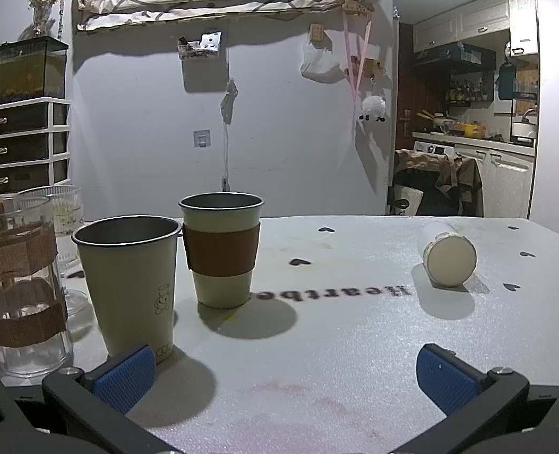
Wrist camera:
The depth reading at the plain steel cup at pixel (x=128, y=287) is 10.0 inches.
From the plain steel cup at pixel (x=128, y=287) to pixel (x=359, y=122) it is 46.6 inches.
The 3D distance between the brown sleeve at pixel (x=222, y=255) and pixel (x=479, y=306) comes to 10.9 inches.
